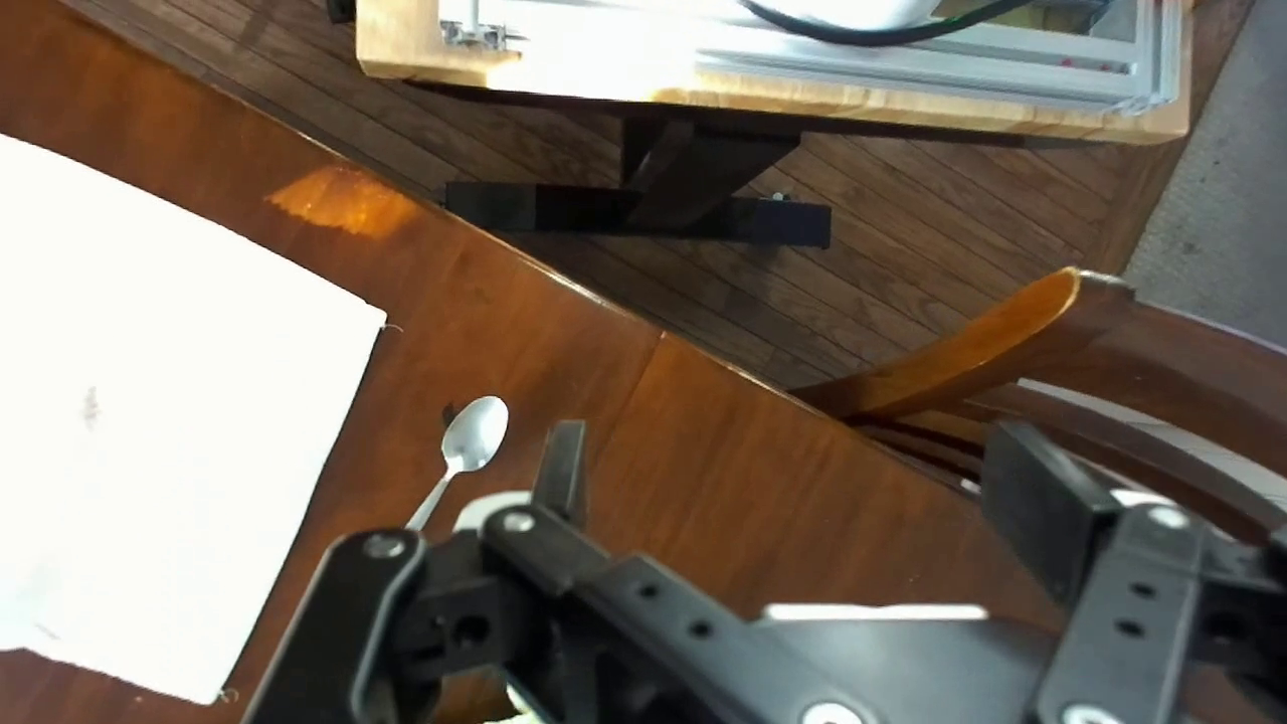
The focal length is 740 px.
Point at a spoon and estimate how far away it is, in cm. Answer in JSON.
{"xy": [476, 430], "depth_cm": 47.4}
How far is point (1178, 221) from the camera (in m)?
1.588
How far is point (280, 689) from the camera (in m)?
0.082
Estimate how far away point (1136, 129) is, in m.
0.561
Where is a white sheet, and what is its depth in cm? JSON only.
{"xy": [185, 348], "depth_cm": 45.8}
